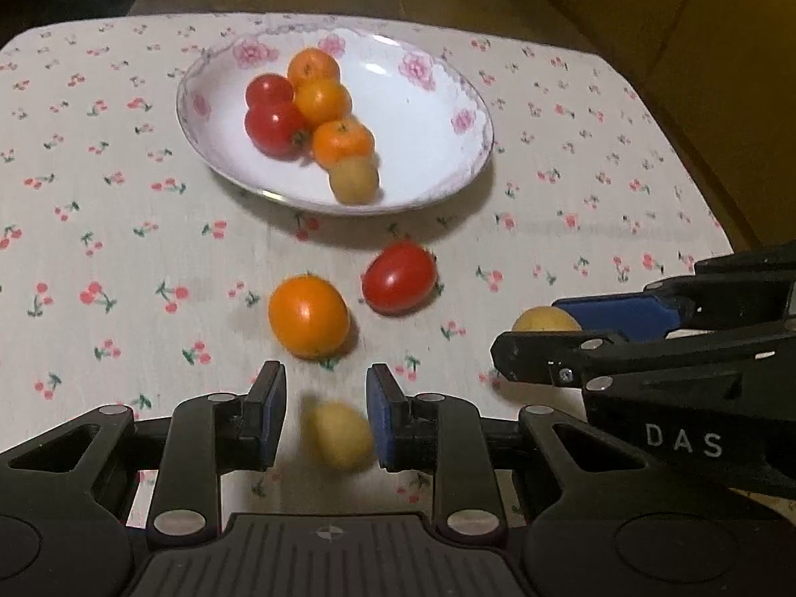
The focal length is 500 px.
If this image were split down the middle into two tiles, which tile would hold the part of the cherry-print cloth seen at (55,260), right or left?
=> left
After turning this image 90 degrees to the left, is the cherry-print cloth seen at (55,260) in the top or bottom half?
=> bottom
